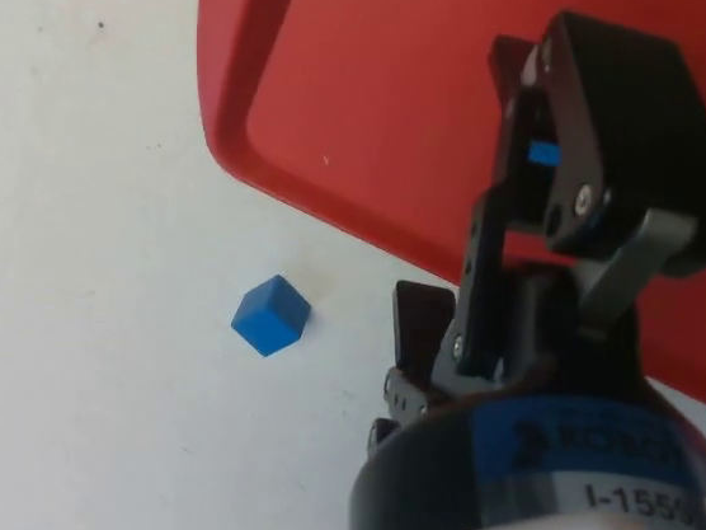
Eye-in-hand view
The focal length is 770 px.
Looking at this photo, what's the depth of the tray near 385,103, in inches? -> 14.5 inches
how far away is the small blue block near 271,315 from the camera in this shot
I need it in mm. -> 420 millimeters
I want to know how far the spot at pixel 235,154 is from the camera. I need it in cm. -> 38.8 centimeters
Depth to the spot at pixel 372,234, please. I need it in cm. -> 40.0 centimeters
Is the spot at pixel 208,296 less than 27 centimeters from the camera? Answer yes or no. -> no
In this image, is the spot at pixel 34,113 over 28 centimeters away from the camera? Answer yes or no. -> yes
